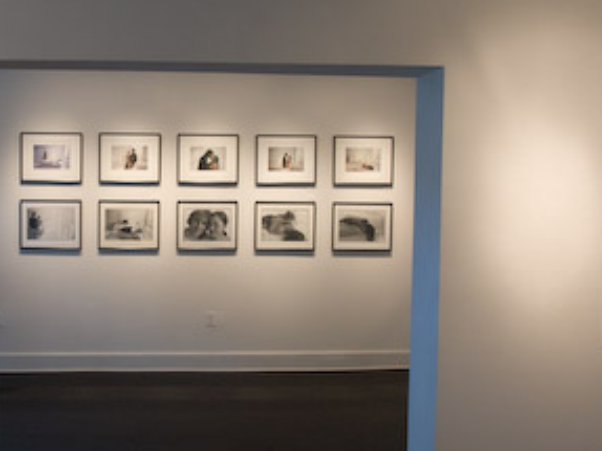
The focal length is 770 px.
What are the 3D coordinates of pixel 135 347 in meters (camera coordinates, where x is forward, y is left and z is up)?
(8.81, 1.93, -1.42)

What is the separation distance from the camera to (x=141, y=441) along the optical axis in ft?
21.1

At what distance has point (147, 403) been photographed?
24.9 ft

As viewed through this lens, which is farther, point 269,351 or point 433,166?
point 269,351

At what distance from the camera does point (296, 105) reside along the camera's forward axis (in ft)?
30.1

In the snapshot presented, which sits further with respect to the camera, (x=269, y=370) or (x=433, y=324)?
(x=269, y=370)

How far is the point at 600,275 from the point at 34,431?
4.69 m

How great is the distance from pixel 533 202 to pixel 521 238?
0.66 ft

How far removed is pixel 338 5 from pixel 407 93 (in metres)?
5.48

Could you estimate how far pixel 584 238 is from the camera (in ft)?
14.7

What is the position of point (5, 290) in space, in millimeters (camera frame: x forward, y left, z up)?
(8527, 3406, -750)

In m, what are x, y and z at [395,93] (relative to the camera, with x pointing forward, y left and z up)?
(9.49, -1.07, 1.56)

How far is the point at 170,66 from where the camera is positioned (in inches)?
160

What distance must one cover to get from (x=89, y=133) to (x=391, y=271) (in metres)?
3.94

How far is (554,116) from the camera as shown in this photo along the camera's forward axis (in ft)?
14.5

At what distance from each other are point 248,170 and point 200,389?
101 inches

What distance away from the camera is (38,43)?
12.5ft

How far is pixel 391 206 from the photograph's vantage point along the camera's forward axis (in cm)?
956

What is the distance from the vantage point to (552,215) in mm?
4435

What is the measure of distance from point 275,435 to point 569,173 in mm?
3598
